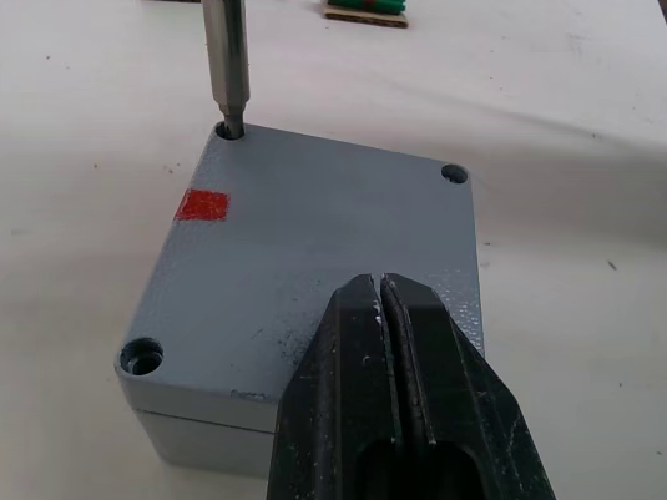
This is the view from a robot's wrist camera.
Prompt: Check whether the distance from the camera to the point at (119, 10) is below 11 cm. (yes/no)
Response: No

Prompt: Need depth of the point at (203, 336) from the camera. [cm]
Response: Roughly 9.5 cm

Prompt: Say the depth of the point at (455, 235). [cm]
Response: Roughly 11.6 cm

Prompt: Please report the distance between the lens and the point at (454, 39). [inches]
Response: Roughly 11.5 in

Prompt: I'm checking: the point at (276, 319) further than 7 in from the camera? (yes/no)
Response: No

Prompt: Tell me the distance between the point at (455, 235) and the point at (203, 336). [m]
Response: Roughly 0.062 m

